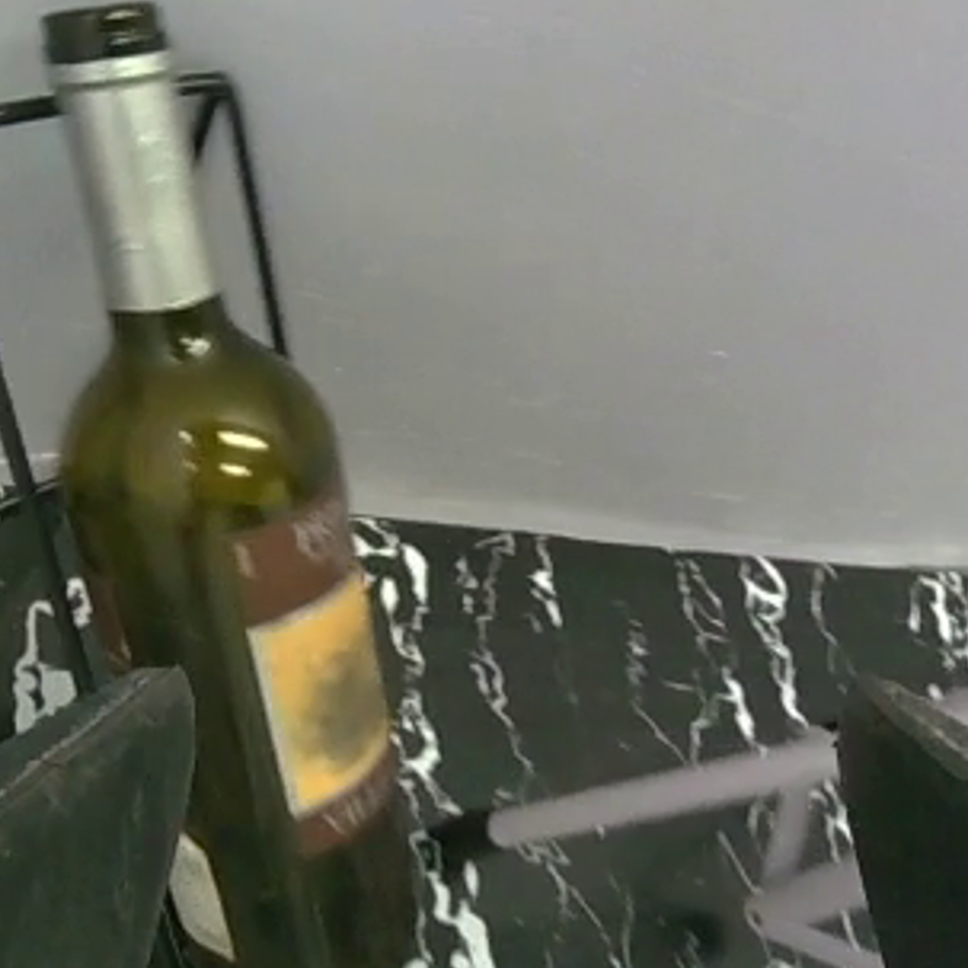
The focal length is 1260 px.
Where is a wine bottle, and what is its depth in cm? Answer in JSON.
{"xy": [202, 448], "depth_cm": 30.6}
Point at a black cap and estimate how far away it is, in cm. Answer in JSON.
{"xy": [87, 33], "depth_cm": 27.6}
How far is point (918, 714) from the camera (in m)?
0.126
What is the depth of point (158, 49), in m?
0.284
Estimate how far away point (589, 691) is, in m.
0.549
